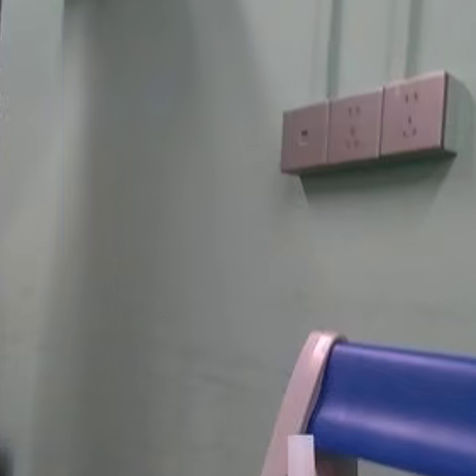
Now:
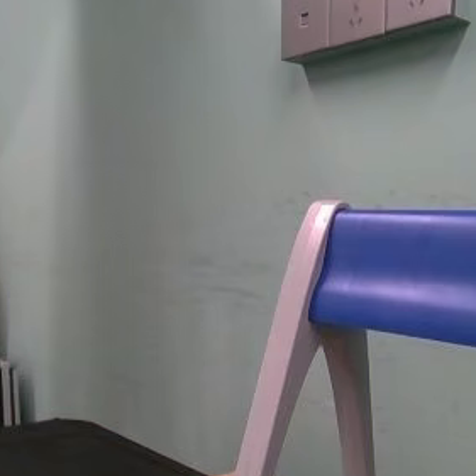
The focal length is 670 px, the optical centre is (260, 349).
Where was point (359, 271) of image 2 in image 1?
[355, 404]
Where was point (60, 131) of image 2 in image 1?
[61, 216]
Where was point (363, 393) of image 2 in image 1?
out of view
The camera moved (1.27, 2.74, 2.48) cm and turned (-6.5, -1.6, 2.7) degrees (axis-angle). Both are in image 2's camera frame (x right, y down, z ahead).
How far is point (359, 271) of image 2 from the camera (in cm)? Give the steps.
Same point in image 1: (355, 404)
Lens distortion: small
Without the rotation = (355, 404) rotated by (6.5, 1.6, -2.7) degrees = (375, 323)
Disparity in y = 323 − 271 = 52 px
Pixels from centre = 323 − 349 = -26 px
Depth = (focal length × move down − pixels from centre × move ahead) ÷ disparity = (670 × 2.74 − (-26) × 2.48) ÷ 52 = (1835.8 − (-64.48)) ÷ 52 = 1900.28 ÷ 52 = 36.5 cm
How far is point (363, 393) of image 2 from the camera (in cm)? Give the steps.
Same point in image 1: out of view, so can't triangulate
Estimated depth ≈ 43.8 cm
